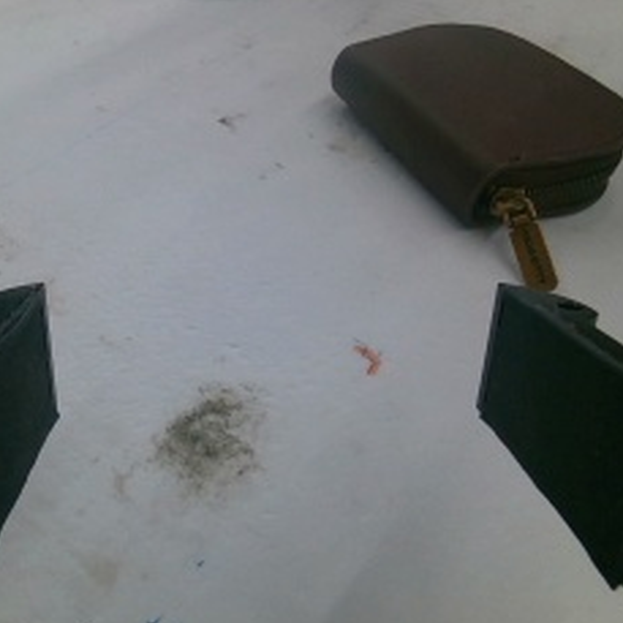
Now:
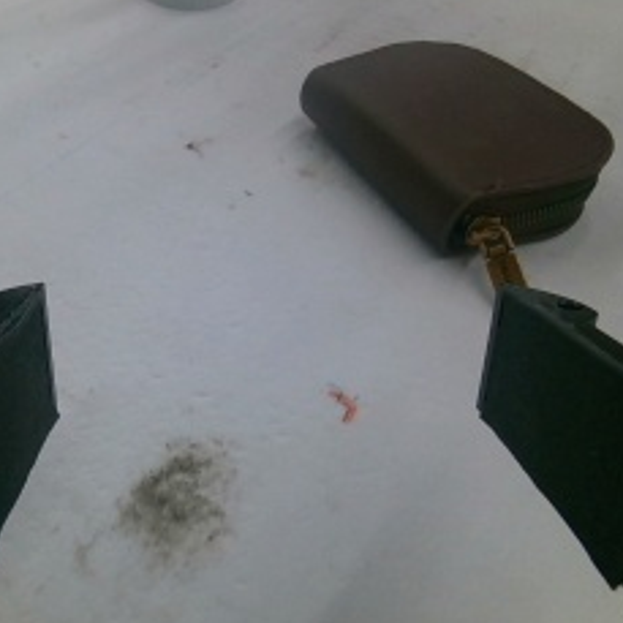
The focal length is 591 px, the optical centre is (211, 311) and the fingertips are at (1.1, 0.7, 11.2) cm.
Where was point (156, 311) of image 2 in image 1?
[190, 270]
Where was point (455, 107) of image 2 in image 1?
[483, 85]
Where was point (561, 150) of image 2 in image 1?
[586, 127]
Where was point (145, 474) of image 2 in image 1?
[179, 415]
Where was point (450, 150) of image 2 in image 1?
[476, 125]
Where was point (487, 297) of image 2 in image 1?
[510, 266]
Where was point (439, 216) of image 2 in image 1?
[463, 188]
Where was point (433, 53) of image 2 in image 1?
[463, 34]
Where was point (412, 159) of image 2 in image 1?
[439, 133]
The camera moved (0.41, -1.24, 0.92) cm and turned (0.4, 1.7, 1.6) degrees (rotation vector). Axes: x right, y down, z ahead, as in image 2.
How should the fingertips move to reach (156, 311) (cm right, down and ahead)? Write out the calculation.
In image 1: (190, 270)
Lens distortion: small
Corrected for the turn = (190, 270) rotated by (-0.4, -1.7, -1.6) degrees = (171, 275)
Shift in y = 275 - 311 = -36 px
Pixels from centre = 275 - 311 = -36 px
Depth = (focal length · move down - pixels from centre · move ahead) / shift = (591 · (-1.24) - (-36) · 0.92) / (-36) = (-732.84 - (-33.12)) / (-36) = -699.72 / (-36) = 19.4 cm
Right of the camera = (x - centre x) · depth / focal length = (156 - 211) · 19.4 / 591 = -1.8 cm
Down from the camera = (y - centre y) · depth / focal length = (311 - 311) · 19.4 / 591 = 0.0 cm
From the fingertips = (right, down, depth) - fingertips = (-1.8, 0.0, 19.4) - (1.1, 0.7, 11.2) = (-2.9, -0.7, 8.2) cm
Between the fingers? no
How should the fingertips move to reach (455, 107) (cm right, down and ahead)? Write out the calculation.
In image 1: (483, 85)
Lens distortion: small
Corrected for the turn = (483, 85) rotated by (-0.4, -1.7, -1.6) degrees = (455, 85)
Shift in y = 85 - 107 = -22 px
Pixels from centre = 85 - 311 = -226 px
Depth = (focal length · move down - pixels from centre · move ahead) / shift = (591 · (-1.24) - (-226) · 0.92) / (-22) = (-732.84 - (-207.92)) / (-22) = -524.92 / (-22) = 23.9 cm
Right of the camera = (x - centre x) · depth / focal length = (455 - 211) · 23.9 / 591 = 9.9 cm
Down from the camera = (y - centre y) · depth / focal length = (107 - 311) · 23.9 / 591 = -8.2 cm
From the fingertips = (right, down, depth) - fingertips = (9.9, -8.2, 23.9) - (1.1, 0.7, 11.2) = (8.8, -8.9, 12.7) cm
Between the fingers? no
